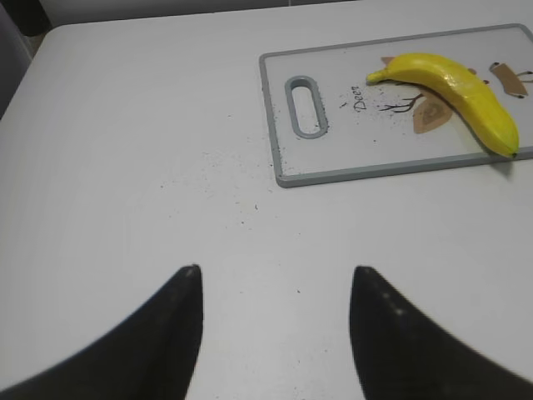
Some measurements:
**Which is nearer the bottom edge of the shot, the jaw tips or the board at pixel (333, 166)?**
the jaw tips

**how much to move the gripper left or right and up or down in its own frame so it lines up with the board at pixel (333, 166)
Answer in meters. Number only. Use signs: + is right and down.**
(0.065, 0.058)

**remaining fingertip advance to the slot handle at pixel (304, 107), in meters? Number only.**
0.390

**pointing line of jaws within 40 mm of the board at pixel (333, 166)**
no

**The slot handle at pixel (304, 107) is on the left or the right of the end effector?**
right

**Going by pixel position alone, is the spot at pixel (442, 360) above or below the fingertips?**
below

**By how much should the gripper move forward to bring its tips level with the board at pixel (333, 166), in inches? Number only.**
12.1

